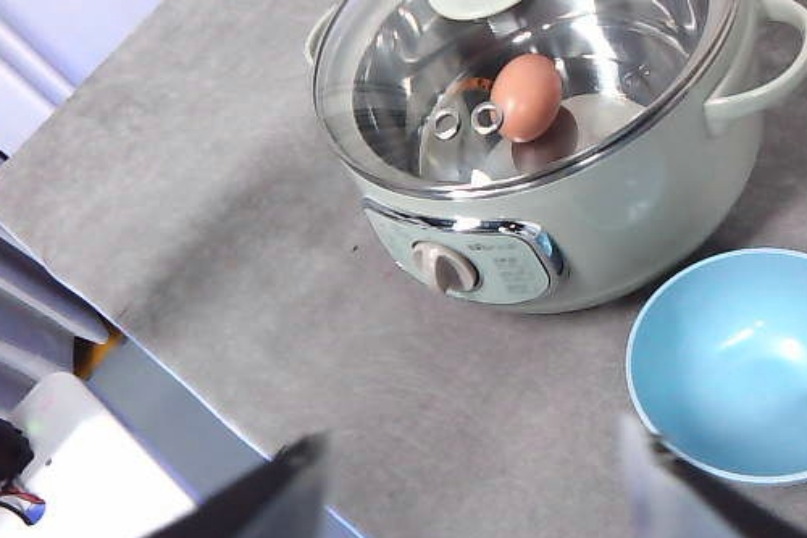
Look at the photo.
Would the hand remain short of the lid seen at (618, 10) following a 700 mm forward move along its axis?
nope
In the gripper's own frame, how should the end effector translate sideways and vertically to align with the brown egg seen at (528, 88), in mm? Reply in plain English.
The gripper should go 28 mm to the right and 37 mm up.
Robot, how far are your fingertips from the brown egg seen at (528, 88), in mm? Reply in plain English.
My estimate: 340 mm.
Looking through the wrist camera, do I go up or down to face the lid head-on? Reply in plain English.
Looks like up.
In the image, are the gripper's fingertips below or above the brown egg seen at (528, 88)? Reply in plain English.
In the image, the gripper's fingertips are below the brown egg seen at (528, 88).
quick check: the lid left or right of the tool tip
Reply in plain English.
Right, no doubt.
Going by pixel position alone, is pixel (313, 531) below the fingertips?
Yep.
